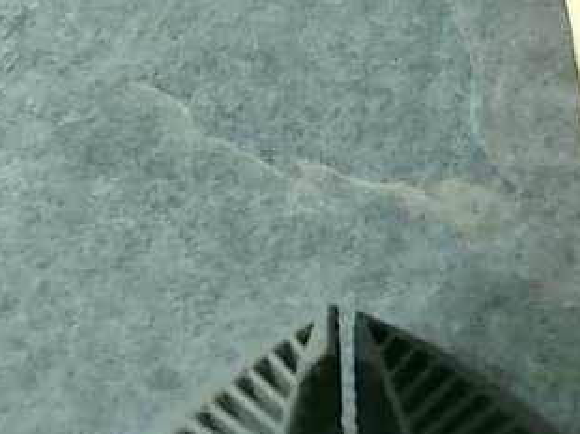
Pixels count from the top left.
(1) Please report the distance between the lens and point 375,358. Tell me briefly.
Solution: Approximately 0.117 metres.
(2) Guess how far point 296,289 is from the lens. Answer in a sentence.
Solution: Its depth is about 0.161 metres.
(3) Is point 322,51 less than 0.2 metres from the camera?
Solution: yes
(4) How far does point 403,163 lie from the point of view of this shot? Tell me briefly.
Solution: Maybe 0.159 metres.
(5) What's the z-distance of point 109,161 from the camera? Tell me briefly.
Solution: 0.181 metres or so.
